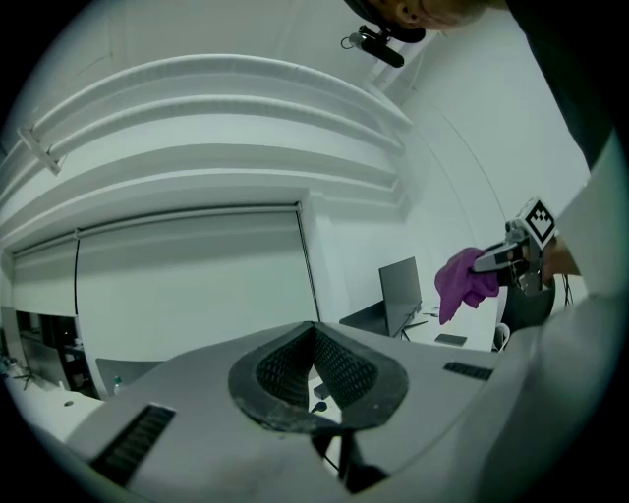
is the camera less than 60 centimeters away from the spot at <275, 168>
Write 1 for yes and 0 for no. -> 0
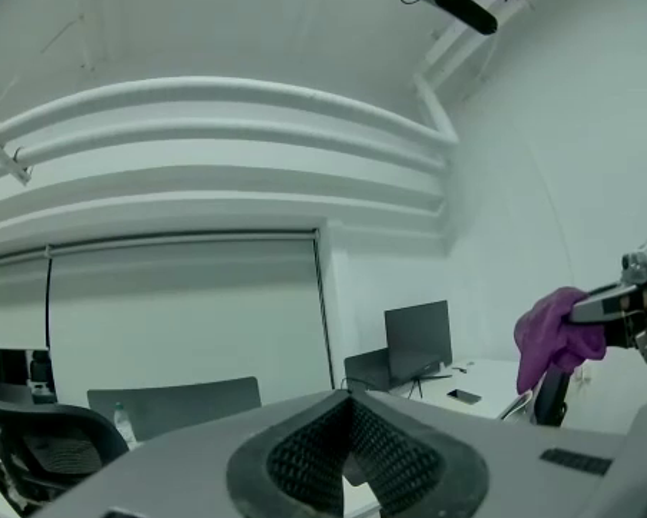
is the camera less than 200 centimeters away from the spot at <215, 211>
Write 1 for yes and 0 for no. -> 1
